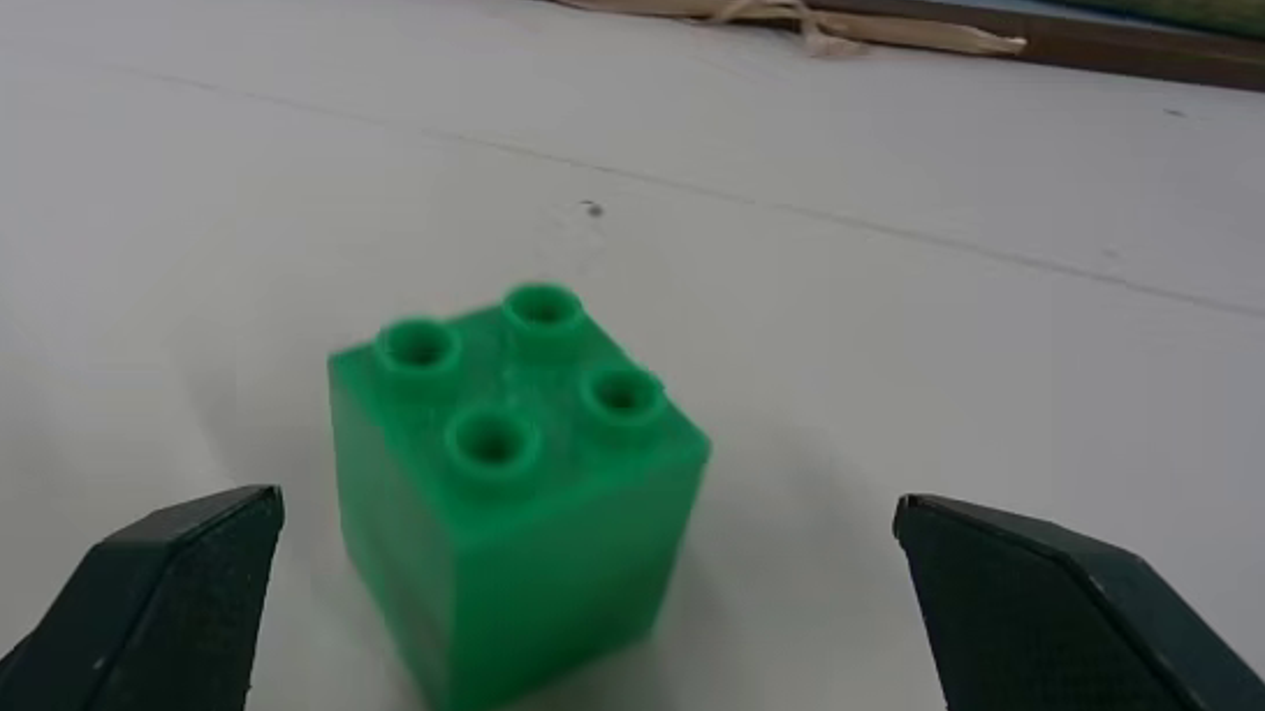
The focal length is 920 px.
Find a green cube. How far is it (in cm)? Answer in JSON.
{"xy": [515, 499], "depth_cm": 9.3}
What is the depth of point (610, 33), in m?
0.261
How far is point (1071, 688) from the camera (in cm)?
7.1
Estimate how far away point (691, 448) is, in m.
0.101
